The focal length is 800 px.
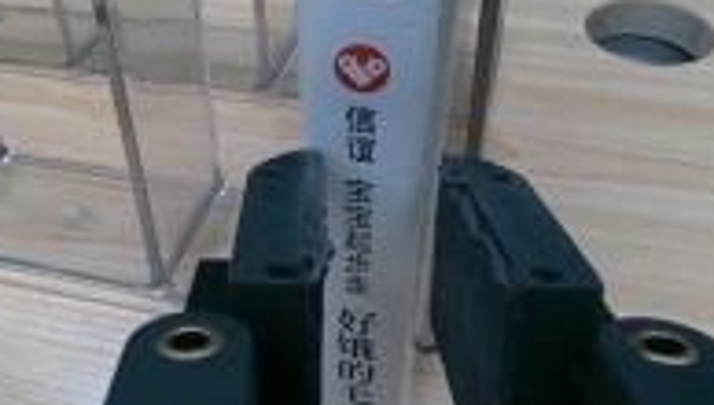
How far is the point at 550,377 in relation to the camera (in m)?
0.078

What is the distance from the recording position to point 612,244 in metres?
0.241

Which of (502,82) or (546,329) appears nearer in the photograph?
(546,329)

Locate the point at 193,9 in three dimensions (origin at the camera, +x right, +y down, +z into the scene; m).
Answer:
(-0.044, -0.052, 0.211)

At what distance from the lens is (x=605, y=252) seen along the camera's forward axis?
0.782ft

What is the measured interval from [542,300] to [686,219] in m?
0.192

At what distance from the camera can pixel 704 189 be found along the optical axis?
0.257 metres

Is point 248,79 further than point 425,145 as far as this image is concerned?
Yes

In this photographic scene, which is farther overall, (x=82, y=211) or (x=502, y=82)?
(x=502, y=82)

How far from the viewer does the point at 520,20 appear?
334 mm

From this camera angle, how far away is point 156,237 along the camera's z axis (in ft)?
0.677

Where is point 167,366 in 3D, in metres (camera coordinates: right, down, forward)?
(-0.016, 0.014, 0.067)

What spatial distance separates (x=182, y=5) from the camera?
0.203 meters

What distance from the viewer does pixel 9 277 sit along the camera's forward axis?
0.233 meters

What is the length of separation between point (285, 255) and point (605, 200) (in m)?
0.194

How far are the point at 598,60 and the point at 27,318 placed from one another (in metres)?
0.222

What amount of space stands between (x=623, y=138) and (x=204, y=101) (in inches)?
5.64

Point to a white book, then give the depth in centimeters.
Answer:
[380,101], 9.0 centimeters
